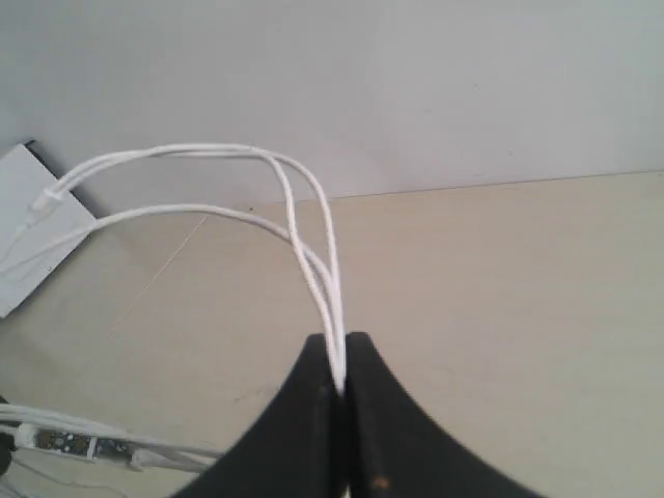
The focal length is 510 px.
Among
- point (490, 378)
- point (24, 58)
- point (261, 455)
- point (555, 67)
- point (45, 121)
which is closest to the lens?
point (261, 455)

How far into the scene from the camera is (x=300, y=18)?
60.2cm

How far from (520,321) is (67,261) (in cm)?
99.3

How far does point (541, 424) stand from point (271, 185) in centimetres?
56.8

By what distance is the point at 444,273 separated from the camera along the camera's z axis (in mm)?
600

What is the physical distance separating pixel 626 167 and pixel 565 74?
141mm

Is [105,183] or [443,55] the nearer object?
[443,55]

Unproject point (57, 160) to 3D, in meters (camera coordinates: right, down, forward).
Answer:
(-0.582, -0.145, 1.100)

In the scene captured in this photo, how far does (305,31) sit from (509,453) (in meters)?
0.492

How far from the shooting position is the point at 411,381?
0.511 meters

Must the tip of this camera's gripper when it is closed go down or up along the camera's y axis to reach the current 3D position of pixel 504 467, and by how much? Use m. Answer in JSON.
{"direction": "down", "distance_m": 0.158}

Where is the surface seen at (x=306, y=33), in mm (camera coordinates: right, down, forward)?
(-29, -232, 614)

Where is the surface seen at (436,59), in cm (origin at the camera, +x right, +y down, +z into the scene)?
(11.7, -18.7, 57.2)

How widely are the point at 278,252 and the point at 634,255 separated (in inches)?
18.61

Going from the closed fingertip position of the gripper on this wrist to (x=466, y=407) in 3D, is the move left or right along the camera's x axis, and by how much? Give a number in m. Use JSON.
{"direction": "right", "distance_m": 0.121}

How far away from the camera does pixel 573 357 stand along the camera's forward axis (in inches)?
17.90

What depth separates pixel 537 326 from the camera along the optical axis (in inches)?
19.45

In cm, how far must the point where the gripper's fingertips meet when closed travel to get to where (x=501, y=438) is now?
37.0

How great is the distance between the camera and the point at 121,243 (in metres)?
1.080

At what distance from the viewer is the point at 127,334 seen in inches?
31.97

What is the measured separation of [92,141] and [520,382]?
876 mm

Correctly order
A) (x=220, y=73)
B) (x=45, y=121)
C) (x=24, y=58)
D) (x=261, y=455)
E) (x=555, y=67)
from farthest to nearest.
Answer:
(x=45, y=121) → (x=24, y=58) → (x=220, y=73) → (x=555, y=67) → (x=261, y=455)

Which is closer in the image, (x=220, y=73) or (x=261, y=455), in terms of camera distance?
(x=261, y=455)

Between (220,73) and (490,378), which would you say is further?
(220,73)

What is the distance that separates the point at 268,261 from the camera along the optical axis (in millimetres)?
783

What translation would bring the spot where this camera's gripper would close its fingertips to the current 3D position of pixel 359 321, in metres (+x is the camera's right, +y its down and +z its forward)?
(0.032, 0.076, 0.483)

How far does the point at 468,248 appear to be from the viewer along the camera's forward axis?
24.12 inches
